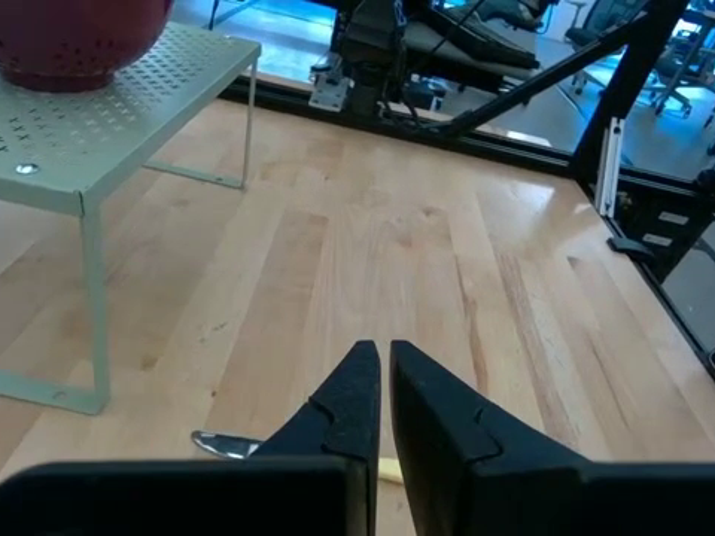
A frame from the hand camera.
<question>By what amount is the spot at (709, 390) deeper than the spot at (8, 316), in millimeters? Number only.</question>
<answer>105</answer>
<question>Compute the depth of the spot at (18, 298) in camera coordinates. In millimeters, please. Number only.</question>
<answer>338</answer>
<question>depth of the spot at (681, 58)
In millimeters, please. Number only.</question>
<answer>4536</answer>
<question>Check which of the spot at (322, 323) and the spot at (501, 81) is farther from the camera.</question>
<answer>spot at (501, 81)</answer>
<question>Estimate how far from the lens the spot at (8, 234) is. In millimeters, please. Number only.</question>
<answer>390</answer>
